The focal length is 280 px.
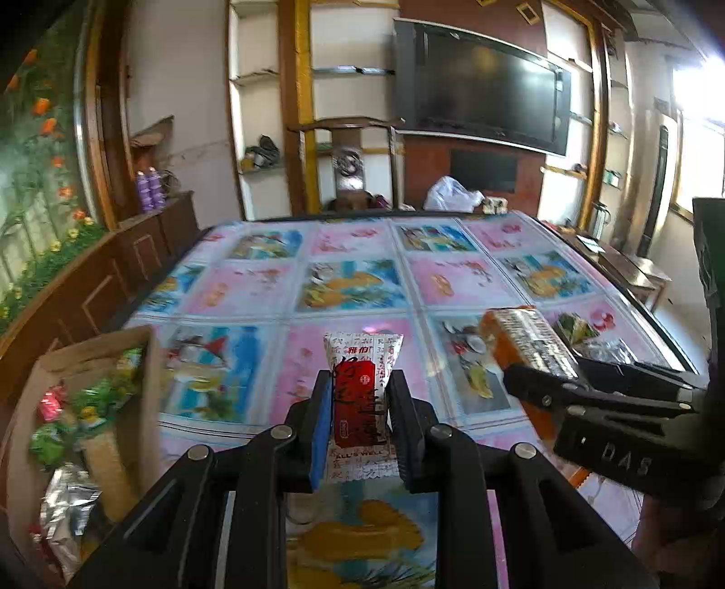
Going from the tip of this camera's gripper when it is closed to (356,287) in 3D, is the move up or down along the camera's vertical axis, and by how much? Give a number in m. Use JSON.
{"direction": "up", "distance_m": 0.058}

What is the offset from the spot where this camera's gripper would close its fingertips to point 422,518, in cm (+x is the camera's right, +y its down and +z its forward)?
(3.8, 9.8, 0.3)

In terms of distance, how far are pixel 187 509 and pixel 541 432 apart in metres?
0.154

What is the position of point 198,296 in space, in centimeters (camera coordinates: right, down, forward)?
(-22.6, -1.2, 34.0)

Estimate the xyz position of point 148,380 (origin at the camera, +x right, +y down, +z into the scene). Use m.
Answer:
(-0.179, 0.064, 0.179)

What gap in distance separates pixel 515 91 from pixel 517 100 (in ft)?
0.199

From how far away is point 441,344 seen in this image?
0.262 metres

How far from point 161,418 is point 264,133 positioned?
1.491 metres

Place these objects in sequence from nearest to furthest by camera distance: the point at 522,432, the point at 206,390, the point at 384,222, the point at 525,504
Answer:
the point at 525,504 → the point at 522,432 → the point at 206,390 → the point at 384,222

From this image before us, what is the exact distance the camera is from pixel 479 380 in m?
0.222

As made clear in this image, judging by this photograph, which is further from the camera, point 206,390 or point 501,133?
point 501,133

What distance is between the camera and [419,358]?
0.247 m

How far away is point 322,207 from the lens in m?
1.467

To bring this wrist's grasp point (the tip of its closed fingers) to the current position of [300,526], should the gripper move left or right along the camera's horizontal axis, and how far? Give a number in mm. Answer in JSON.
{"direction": "left", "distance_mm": 37}

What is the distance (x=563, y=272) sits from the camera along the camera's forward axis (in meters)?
0.356

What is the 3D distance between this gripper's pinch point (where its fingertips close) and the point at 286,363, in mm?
137

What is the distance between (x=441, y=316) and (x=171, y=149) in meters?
1.797

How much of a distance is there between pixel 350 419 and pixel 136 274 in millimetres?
1445

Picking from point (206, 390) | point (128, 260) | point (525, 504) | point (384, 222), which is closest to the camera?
point (525, 504)

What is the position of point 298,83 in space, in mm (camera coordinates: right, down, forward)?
(-315, -1119, 1053)

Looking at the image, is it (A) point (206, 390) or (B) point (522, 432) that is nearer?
(B) point (522, 432)

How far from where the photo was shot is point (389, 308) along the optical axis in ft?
1.023

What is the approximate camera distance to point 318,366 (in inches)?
9.59

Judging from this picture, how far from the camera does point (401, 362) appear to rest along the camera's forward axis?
24.4 centimetres

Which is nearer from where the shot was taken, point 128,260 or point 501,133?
point 128,260

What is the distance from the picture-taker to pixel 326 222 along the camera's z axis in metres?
0.562

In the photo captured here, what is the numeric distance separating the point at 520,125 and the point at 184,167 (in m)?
2.051
